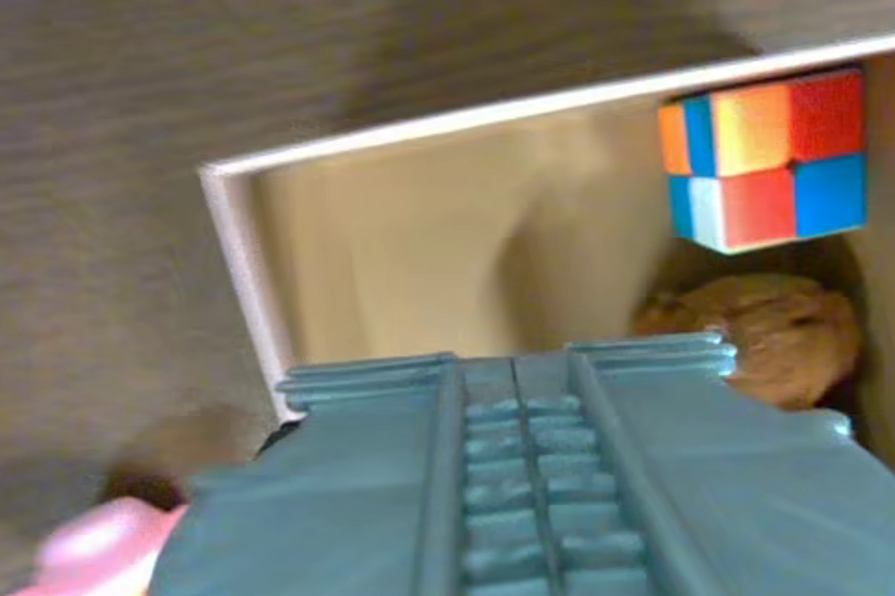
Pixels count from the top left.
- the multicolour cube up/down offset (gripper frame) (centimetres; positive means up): 4.4
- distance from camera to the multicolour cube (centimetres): 18.8
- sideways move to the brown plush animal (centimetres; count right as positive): 8.7
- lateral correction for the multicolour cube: right
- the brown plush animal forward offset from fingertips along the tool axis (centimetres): 10.9
